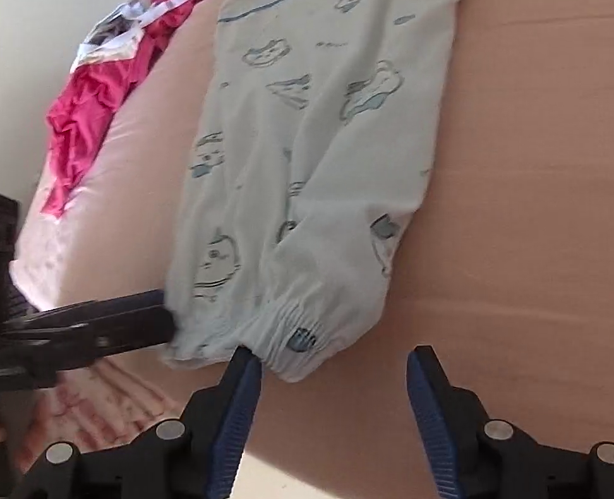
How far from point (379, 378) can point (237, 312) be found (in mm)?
77

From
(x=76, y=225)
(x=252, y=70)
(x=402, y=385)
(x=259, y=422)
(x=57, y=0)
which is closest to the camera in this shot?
(x=402, y=385)

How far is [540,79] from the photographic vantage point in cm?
14.5

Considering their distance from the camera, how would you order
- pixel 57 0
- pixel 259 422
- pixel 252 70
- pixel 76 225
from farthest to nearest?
pixel 57 0
pixel 76 225
pixel 252 70
pixel 259 422

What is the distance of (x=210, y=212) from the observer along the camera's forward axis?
23.3 centimetres

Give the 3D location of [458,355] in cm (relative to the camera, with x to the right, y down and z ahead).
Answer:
(5.6, 4.0, 13.5)

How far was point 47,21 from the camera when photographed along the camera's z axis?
1.521 meters

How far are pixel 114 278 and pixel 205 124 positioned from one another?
0.162 m

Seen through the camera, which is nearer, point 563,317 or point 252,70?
point 563,317

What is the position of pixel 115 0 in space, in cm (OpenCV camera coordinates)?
(-116.5, -145.7, 178.7)

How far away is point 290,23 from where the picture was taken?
27.9 cm

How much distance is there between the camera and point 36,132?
1.641 m

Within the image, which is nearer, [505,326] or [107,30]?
[505,326]

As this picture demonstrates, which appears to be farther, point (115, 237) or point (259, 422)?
point (115, 237)

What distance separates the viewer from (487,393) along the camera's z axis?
0.124 m

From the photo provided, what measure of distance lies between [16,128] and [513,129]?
219.2 centimetres

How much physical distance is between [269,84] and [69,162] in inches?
14.69

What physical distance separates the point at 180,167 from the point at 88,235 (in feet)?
0.601

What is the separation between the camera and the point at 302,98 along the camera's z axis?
0.226 m

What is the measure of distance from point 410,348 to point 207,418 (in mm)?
90

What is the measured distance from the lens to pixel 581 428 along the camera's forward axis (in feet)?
0.322

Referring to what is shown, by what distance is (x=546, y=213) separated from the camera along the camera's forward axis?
13.0cm

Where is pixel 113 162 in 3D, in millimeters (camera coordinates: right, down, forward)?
(-236, -104, 429)
